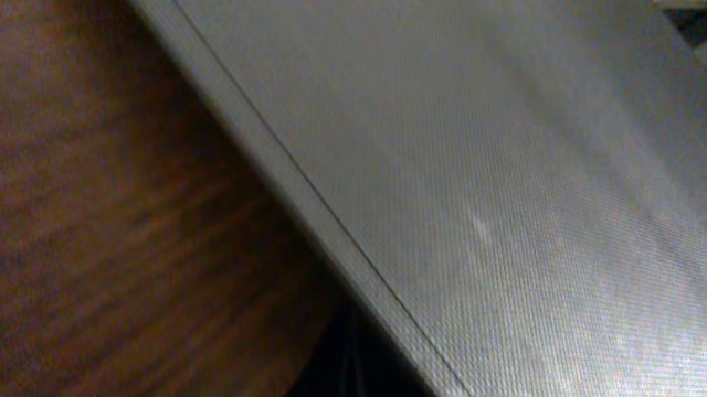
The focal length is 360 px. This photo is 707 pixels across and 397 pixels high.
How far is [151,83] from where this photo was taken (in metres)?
0.067

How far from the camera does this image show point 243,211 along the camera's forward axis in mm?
80

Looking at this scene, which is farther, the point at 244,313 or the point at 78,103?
the point at 244,313

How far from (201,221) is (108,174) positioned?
18mm

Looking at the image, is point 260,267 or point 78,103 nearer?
point 78,103

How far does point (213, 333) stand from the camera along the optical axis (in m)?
0.076

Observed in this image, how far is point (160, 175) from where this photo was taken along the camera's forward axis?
6.9 centimetres

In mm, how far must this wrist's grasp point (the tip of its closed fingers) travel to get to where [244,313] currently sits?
29

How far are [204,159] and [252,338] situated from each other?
1.64 inches

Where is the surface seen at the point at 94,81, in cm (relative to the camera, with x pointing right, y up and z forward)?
(-4.5, 2.0, 6.1)

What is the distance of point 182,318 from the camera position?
0.235 ft

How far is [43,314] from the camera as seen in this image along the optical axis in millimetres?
58

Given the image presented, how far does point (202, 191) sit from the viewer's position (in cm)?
7.4

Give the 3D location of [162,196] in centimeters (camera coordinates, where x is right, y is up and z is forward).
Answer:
(-3.7, 0.1, 6.9)

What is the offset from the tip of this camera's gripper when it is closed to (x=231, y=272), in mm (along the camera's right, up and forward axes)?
(-26, 18, -17)

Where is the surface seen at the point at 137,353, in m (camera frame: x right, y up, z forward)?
(-0.040, -0.029, 0.066)

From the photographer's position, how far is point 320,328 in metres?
0.094

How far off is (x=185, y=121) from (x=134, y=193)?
0.67 inches

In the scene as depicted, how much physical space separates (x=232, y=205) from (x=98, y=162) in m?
0.025

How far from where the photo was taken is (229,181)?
77 mm
